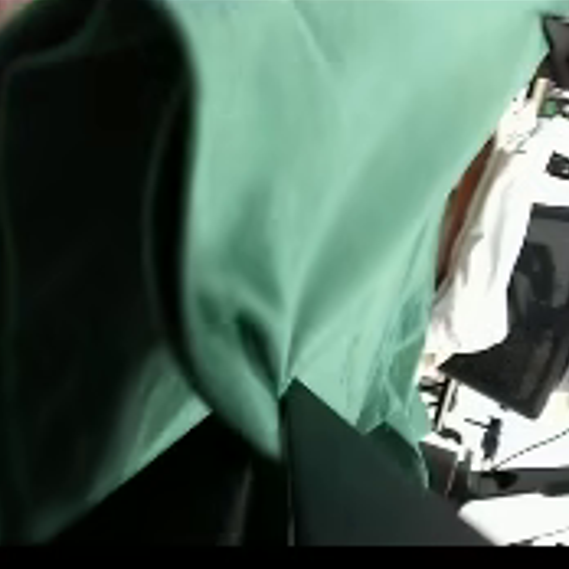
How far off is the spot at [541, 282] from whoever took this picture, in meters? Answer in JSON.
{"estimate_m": 1.776}

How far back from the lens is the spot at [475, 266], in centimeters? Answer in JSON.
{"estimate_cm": 98.3}

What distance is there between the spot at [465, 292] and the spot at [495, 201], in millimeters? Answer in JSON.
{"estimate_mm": 120}

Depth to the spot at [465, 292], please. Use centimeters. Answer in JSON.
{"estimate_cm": 99.4}

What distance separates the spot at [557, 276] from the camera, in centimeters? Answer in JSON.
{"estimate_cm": 177.2}

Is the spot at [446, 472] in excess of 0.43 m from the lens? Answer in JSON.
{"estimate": true}

